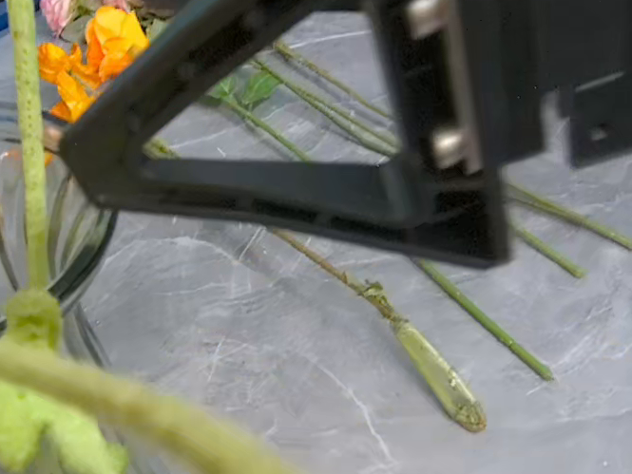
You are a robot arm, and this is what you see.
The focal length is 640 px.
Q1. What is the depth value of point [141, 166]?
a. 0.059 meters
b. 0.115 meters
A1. b

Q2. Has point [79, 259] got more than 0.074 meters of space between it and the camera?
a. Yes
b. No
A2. a

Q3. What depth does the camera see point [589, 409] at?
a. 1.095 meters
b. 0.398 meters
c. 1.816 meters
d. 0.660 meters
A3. b

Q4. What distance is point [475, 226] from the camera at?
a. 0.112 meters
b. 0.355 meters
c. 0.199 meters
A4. a

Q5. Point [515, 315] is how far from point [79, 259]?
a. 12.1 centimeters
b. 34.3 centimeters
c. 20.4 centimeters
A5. b

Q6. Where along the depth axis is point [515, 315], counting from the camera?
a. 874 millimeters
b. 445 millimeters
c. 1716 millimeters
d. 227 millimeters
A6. b

